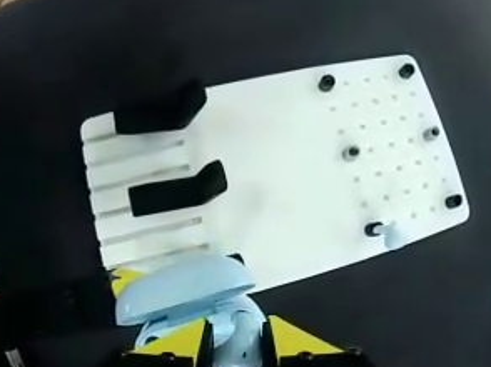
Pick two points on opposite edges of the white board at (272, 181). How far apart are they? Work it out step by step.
Real size ~ 15.5 cm
Edge pixels: (246, 81), (297, 278)
Size in pixels = sqrt((297 - 246)**2 + (278 - 81)**2) = 203 px
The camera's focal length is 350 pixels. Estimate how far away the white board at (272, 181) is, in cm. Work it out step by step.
Distance = focal length * real size / size in pixels = 350 * 15.5 / 203 = 26.7 cm
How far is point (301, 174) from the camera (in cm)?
25.9
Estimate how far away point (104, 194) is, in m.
0.247
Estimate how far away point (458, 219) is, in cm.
26.2
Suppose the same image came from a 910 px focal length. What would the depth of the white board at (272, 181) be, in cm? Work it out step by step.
Distance = focal length * real size / size in pixels = 910 * 15.5 / 203 = 69.5 cm
